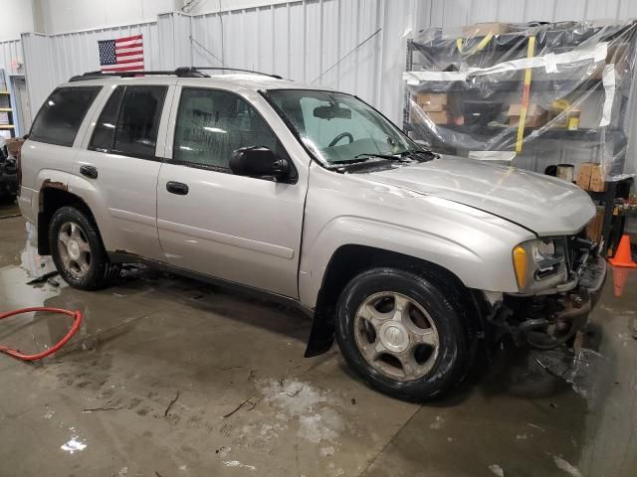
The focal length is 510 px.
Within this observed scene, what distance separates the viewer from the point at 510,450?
7.83ft

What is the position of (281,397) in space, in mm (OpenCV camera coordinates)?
(-205, 876, 2799)

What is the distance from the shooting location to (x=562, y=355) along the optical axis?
3311 mm

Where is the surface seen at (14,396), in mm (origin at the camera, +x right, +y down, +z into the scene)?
(-1673, 868, 2809)

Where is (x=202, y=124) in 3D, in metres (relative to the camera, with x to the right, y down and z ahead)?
(-0.76, -0.75, 3.35)

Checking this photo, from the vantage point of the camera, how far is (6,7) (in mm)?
12961

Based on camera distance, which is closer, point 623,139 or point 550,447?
point 550,447

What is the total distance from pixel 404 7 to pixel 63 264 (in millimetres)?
4978

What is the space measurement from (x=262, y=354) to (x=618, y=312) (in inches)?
111

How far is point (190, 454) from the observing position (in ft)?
7.69

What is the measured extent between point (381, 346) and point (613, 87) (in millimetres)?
3897

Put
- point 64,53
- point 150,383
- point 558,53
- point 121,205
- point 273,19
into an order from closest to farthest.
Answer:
point 150,383, point 121,205, point 558,53, point 273,19, point 64,53

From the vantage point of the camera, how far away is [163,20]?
909cm

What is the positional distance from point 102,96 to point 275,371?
2.49 meters

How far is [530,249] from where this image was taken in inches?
92.1

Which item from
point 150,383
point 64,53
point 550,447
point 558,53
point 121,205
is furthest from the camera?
point 64,53

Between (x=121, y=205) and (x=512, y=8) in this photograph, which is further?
(x=512, y=8)

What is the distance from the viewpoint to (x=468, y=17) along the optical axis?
6.23 meters

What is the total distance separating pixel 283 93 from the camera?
3328 mm

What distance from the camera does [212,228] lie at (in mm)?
3229

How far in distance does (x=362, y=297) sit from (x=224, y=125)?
144 centimetres

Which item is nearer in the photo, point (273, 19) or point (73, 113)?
point (73, 113)

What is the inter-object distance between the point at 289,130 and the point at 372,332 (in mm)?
1266
